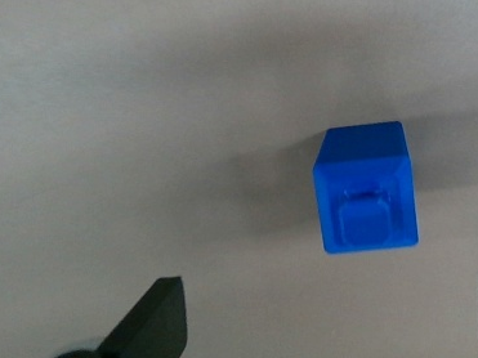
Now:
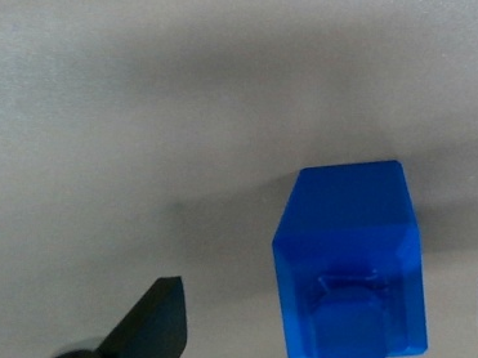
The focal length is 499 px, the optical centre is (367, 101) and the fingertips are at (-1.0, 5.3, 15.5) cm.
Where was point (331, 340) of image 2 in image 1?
[352, 226]
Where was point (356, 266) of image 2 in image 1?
[369, 185]
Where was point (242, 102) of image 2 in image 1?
[284, 80]
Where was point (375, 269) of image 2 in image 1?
[381, 186]
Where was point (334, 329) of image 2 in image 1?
[354, 220]
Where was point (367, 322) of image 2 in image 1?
[376, 215]
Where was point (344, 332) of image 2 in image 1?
[362, 223]
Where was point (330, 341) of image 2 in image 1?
[352, 227]
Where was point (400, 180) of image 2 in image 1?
[400, 133]
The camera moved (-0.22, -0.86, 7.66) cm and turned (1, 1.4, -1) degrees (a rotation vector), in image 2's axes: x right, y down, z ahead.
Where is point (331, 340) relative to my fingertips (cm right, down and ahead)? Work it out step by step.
In image 1: (352, 226)
Lens distortion: small
Corrected for the turn = (352, 226) rotated by (-1, -1.4, 1) degrees = (337, 235)
Parallax in y = 235 - 340 = -105 px
Pixels from centre = 235 - 101 = 134 px
Depth = (focal length * move down - pixels from centre * move ahead) / parallax = (499 * (-0.86) - 134 * 7.66) / (-105) = (-429.14 - 1026.44) / (-105) = -1455.58 / (-105) = 13.9 cm
Right of the camera = (x - centre x) * depth / focal length = (331 - 367) * 13.9 / 499 = -1.0 cm
Down from the camera = (y - centre y) * depth / focal length = (340 - 101) * 13.9 / 499 = 6.7 cm
Offset = (right, down, depth) - fingertips = (-1.0, 6.7, 13.9) - (-1.0, 5.3, 15.5) = (0.0, 1.4, -1.6) cm
Between the fingers? maybe
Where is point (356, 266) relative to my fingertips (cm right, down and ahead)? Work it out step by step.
In image 1: (369, 185)
Lens distortion: small
Corrected for the turn = (369, 185) rotated by (-1, -1.4, 1) degrees = (355, 194)
Parallax in y = 194 - 266 = -72 px
Pixels from centre = 194 - 101 = 93 px
Depth = (focal length * move down - pixels from centre * move ahead) / parallax = (499 * (-0.86) - 93 * 7.66) / (-72) = (-429.14 - 712.38) / (-72) = -1141.52 / (-72) = 15.9 cm
Right of the camera = (x - centre x) * depth / focal length = (356 - 367) * 15.9 / 499 = -0.4 cm
Down from the camera = (y - centre y) * depth / focal length = (266 - 101) * 15.9 / 499 = 5.3 cm
Offset = (right, down, depth) - fingertips = (-0.4, 5.3, 15.9) - (-1.0, 5.3, 15.5) = (0.6, 0.0, 0.4) cm
Between the fingers? yes
